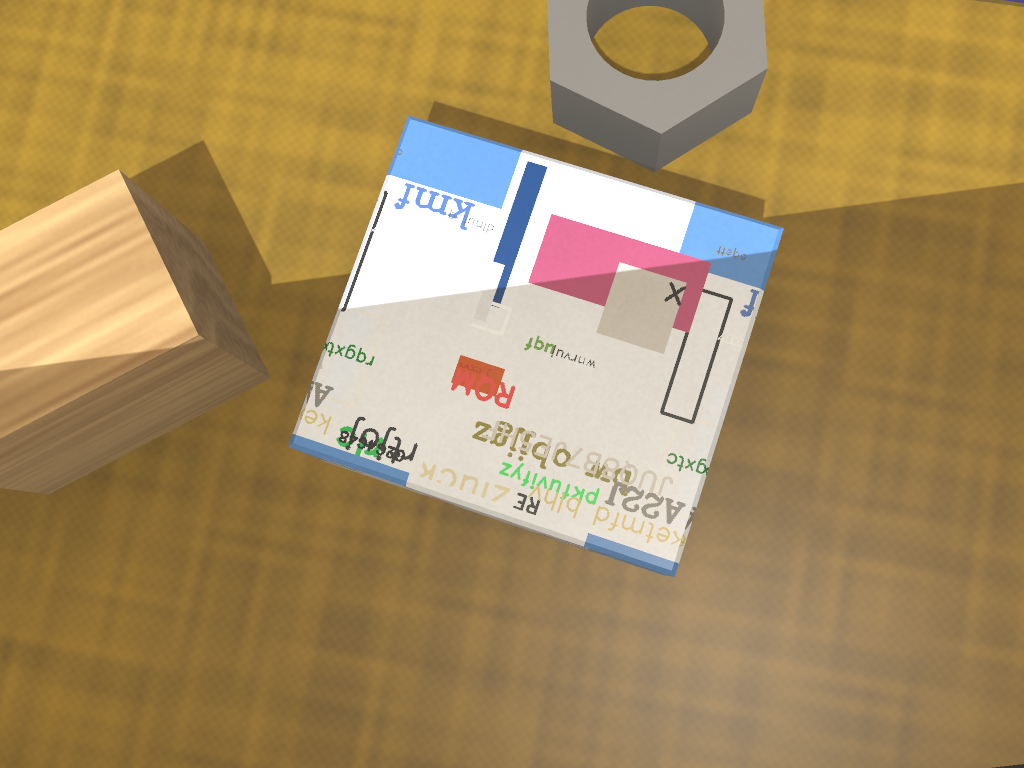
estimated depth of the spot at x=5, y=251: 184 mm
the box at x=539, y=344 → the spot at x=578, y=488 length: 24 mm
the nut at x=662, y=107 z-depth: 203 mm
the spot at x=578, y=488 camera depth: 184 mm
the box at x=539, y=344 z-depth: 188 mm
